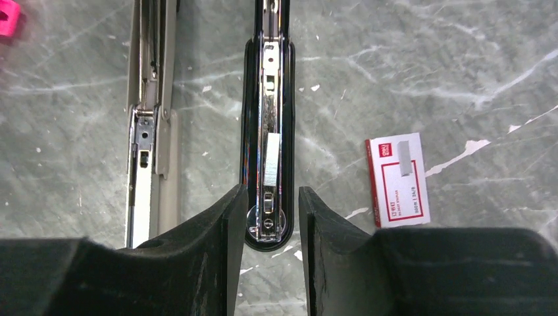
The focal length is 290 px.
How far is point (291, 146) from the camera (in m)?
0.21
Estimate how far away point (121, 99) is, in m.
0.21
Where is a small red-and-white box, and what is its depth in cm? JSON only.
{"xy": [394, 151], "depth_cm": 21.2}
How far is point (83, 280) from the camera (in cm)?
3.4
